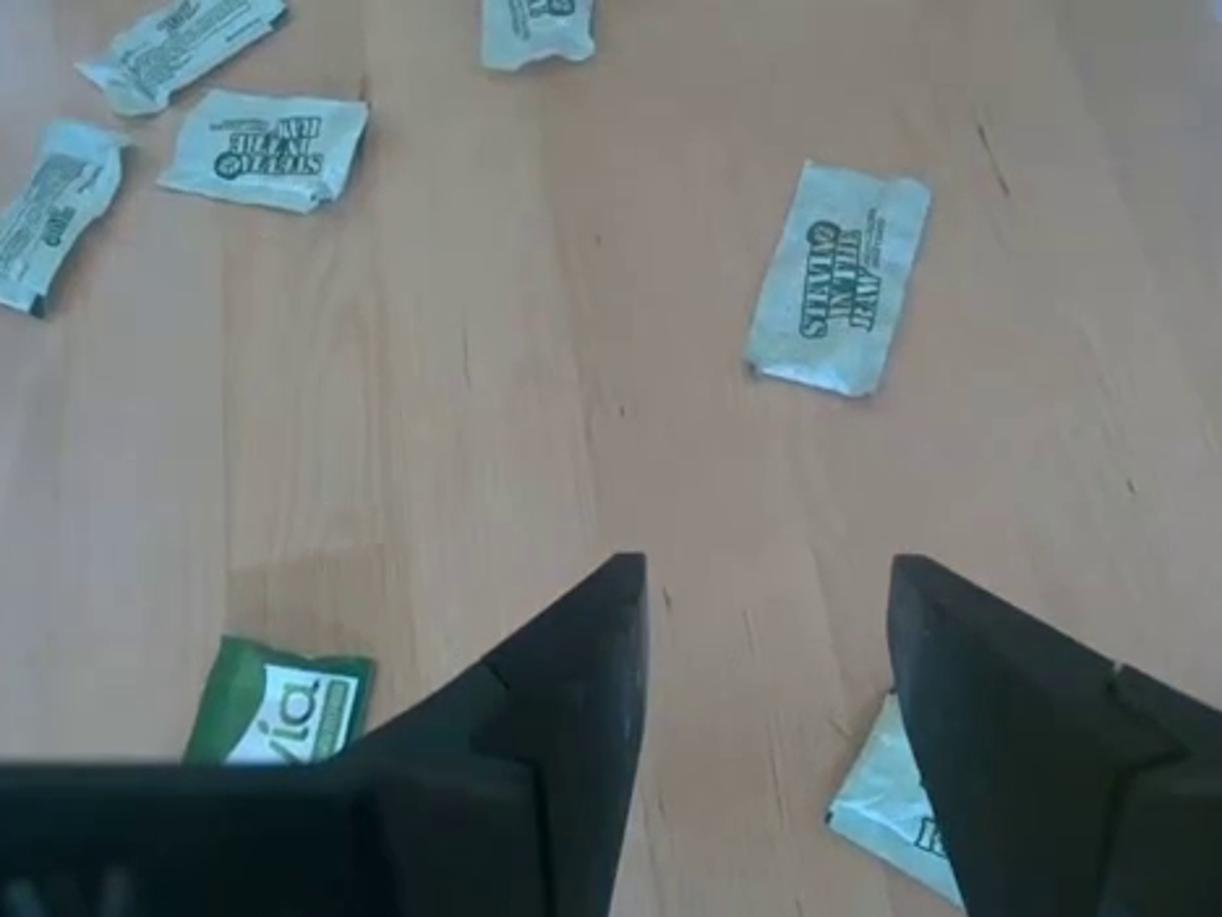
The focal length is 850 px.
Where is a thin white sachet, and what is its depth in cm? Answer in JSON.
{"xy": [265, 152], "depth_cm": 24.2}
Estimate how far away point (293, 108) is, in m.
0.245
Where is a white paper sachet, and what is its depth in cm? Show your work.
Location: (66, 197)
Endpoints: (2, 302), (99, 129)
Size in the image = √((99 - 2)² + (302 - 129)²) = 198 px
Real size ≈ 5.9 cm
Distance = focal length × real size / size in the image = 850 × 5.9 / 198 = 25.3 cm
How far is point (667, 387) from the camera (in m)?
0.207
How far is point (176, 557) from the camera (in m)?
0.210
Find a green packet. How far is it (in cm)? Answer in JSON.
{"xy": [280, 709], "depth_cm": 19.3}
